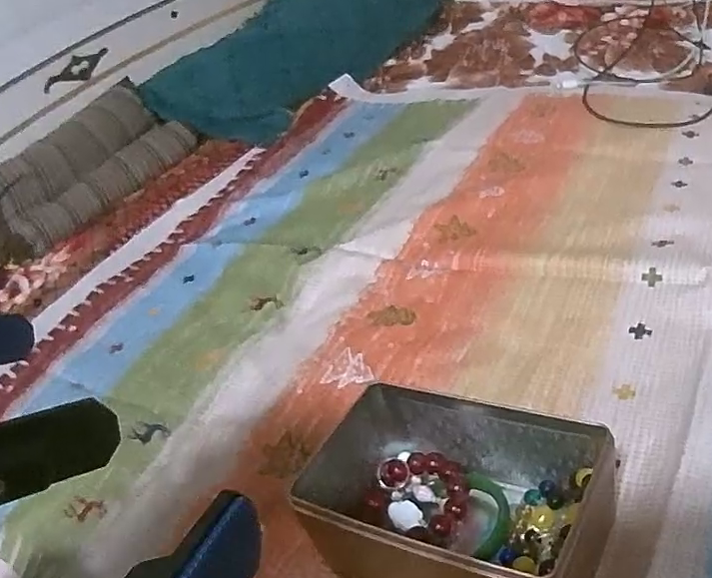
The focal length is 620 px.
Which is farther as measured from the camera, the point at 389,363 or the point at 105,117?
the point at 105,117

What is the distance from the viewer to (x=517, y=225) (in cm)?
53.9

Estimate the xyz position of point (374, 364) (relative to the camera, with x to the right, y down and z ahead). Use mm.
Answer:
(13, 53, 435)

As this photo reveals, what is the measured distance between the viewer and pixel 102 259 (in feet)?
2.42

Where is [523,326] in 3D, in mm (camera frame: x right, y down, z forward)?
(120, 27, 430)

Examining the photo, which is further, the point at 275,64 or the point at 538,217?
the point at 275,64

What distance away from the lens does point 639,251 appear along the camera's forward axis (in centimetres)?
45.7

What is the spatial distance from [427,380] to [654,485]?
170 mm

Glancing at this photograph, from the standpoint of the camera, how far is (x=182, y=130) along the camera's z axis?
3.237ft

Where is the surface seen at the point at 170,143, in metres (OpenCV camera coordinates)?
(-0.313, -0.237, 0.965)

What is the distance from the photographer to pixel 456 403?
0.31 metres

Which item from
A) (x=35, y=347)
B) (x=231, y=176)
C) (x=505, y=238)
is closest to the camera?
(x=505, y=238)

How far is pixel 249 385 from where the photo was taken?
0.46 meters

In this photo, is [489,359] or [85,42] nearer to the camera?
[489,359]

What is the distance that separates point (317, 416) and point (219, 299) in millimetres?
221

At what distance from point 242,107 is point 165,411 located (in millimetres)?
626

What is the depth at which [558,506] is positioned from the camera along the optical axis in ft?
0.97

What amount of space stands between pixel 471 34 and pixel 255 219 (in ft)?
1.90

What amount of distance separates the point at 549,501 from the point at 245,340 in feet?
0.97

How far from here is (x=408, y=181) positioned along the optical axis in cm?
66.8

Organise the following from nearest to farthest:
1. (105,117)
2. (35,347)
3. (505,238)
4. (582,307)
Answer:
(582,307) → (505,238) → (35,347) → (105,117)

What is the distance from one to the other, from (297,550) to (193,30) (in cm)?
113.6

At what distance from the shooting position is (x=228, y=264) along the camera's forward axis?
0.64 m
